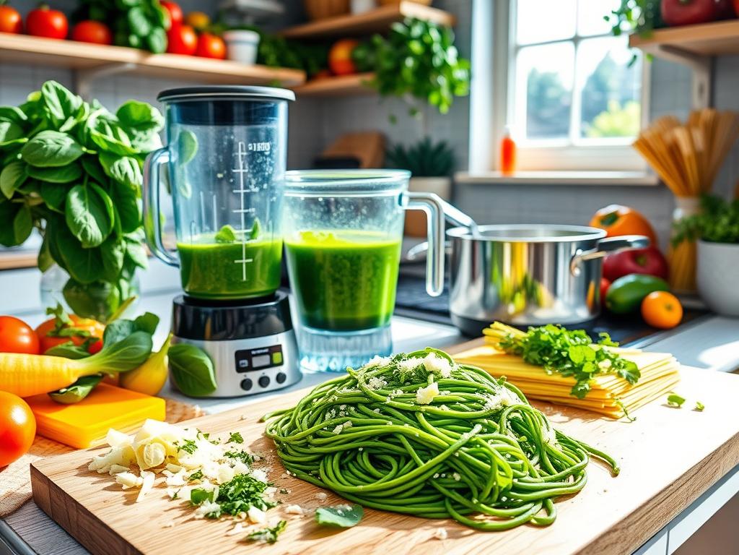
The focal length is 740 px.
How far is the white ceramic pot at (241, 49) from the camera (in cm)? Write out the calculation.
Edges: (223, 37), (260, 37)
Real size: about 12.8 cm
Apparent size = 260 - 223 = 37 px
Depth = focal length * real size / apparent size = 740 * 12.8 / 37 = 256.0 cm
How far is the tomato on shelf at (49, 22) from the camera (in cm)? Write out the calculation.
Edges: (24, 24), (68, 24)
Real size: about 12.9 cm
Apparent size = 68 - 24 = 44 px
Depth = focal length * real size / apparent size = 740 * 12.9 / 44 = 217.0 cm
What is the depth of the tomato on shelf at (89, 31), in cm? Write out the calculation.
Edges: (71, 32), (111, 37)
Real size: about 12.5 cm
Apparent size = sqrt((111 - 71)^2 + (37 - 32)^2) = 40 px
Depth = focal length * real size / apparent size = 740 * 12.5 / 40 = 231.2 cm
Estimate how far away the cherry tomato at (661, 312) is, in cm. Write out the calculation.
Edges: (640, 310), (683, 310)
Real size: about 8.0 cm
Apparent size = 683 - 640 = 43 px
Depth = focal length * real size / apparent size = 740 * 8.0 / 43 = 137.7 cm
